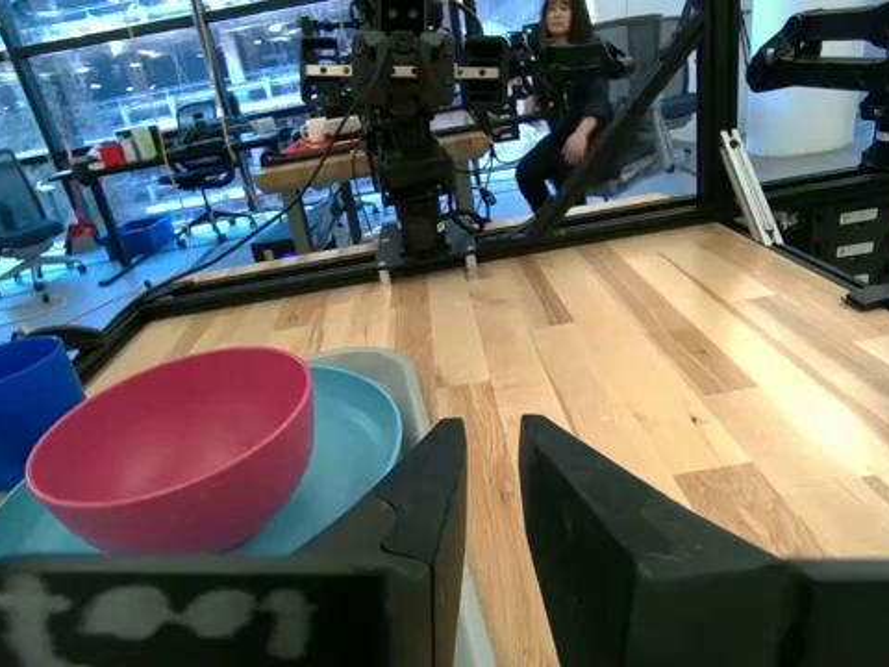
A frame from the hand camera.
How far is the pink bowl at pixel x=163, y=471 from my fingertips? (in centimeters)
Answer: 32.3
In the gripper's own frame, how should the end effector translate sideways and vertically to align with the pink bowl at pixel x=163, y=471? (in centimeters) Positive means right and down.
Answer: [-18.3, 14.7]
